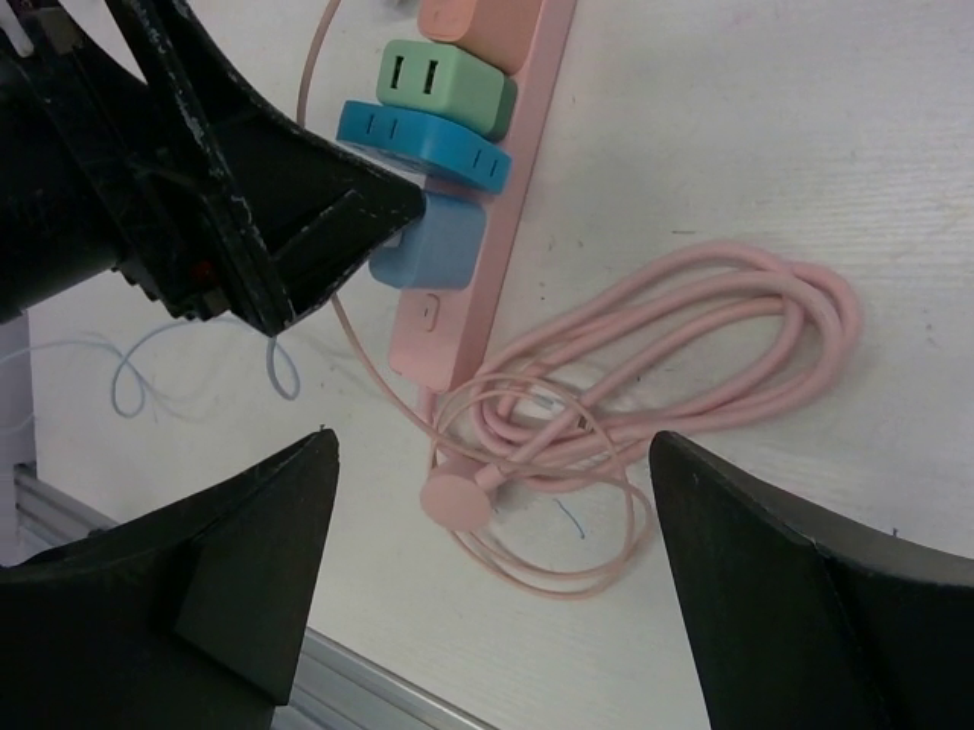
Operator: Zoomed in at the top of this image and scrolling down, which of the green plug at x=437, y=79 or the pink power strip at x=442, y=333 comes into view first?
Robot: the green plug
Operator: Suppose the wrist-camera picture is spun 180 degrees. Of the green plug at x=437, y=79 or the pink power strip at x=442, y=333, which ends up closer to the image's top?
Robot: the pink power strip
